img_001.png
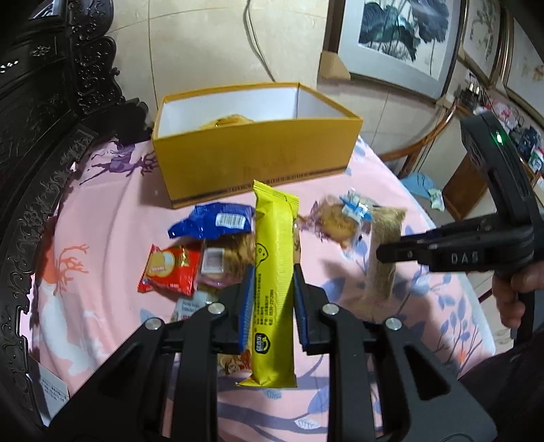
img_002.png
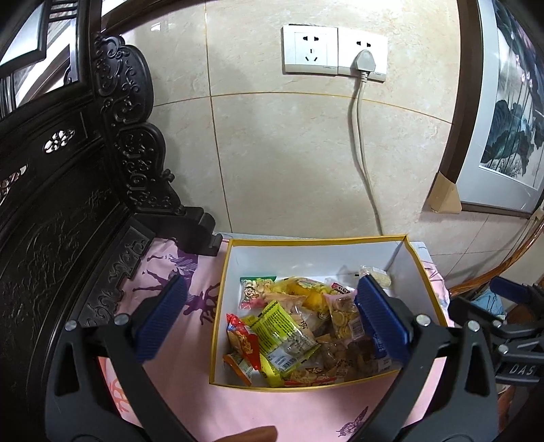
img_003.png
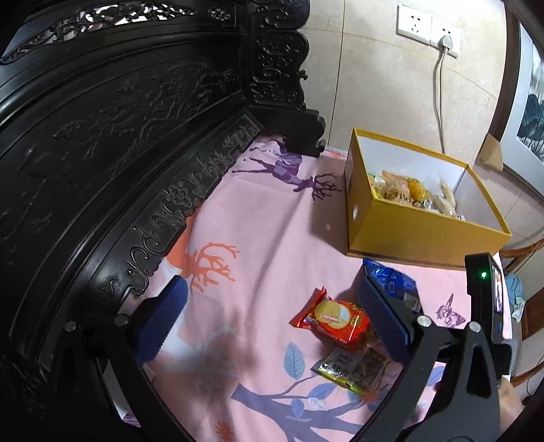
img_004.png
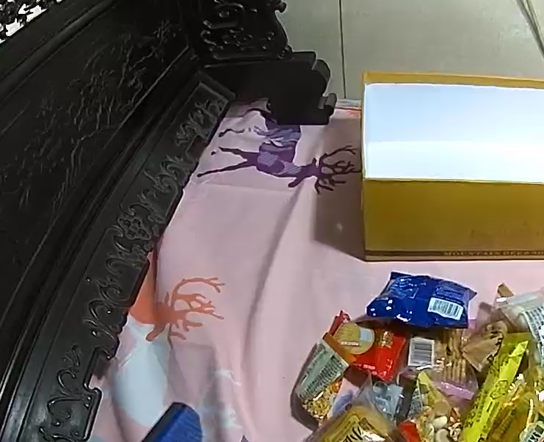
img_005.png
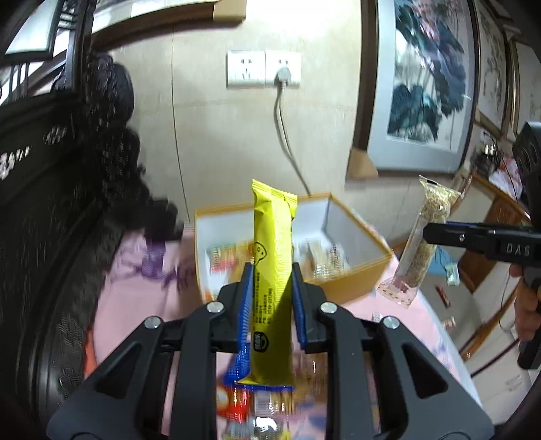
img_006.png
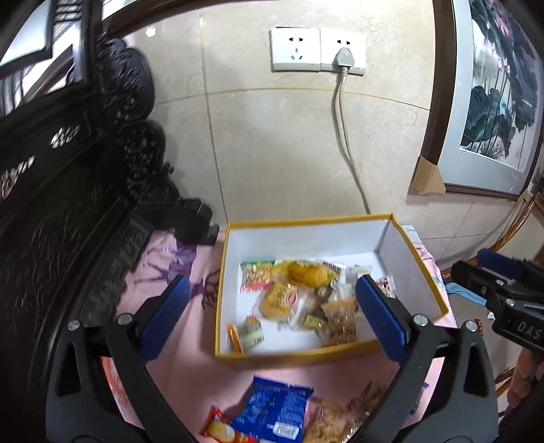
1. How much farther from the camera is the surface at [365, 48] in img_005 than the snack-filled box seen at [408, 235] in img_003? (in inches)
5.1
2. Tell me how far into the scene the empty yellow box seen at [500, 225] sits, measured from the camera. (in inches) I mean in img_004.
16.9
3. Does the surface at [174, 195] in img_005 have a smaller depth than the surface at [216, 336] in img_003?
No
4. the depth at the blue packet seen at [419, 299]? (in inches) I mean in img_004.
15.1
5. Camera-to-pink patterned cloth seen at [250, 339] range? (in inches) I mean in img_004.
18.1
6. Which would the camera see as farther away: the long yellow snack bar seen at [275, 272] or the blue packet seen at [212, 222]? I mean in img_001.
blue packet
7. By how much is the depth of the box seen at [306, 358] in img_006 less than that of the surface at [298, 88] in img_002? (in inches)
3.5
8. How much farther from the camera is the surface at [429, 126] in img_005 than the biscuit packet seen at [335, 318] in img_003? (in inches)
11.6
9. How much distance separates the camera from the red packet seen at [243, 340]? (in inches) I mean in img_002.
10.3
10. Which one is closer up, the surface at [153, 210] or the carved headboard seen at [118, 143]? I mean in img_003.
carved headboard seen at [118, 143]
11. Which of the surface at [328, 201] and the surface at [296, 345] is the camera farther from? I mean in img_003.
surface at [328, 201]
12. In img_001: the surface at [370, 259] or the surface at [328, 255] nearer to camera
surface at [370, 259]
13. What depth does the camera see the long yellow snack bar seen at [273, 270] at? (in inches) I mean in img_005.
4.4
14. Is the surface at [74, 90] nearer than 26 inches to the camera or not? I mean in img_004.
Yes
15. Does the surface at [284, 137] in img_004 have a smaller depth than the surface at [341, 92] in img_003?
No
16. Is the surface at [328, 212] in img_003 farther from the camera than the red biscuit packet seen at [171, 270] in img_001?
Yes
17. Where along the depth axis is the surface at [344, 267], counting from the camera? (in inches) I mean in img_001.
10.1
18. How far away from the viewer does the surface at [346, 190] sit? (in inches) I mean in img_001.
14.1
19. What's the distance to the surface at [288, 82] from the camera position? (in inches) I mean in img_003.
15.5
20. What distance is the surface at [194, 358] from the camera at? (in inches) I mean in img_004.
17.4
